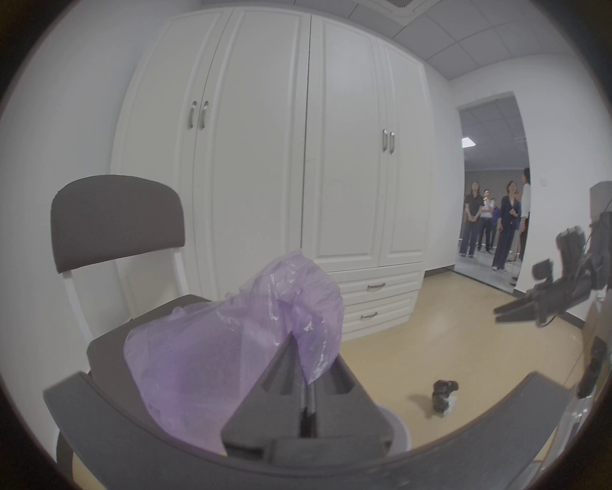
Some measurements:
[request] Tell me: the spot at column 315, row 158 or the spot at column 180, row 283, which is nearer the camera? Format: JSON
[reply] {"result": "spot at column 180, row 283"}
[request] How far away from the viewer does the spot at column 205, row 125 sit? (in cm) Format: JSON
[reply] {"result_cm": 44.6}
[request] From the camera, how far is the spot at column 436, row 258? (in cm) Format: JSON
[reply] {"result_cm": 176.2}
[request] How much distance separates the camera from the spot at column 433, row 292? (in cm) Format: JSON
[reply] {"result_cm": 138.6}
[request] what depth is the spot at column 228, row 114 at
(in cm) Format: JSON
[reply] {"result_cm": 45.8}
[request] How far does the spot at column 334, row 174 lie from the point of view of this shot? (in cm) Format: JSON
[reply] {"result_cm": 61.5}
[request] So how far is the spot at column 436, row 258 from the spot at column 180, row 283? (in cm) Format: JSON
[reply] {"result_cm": 244.4}
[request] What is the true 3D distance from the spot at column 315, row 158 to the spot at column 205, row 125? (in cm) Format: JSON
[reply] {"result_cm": 42.2}
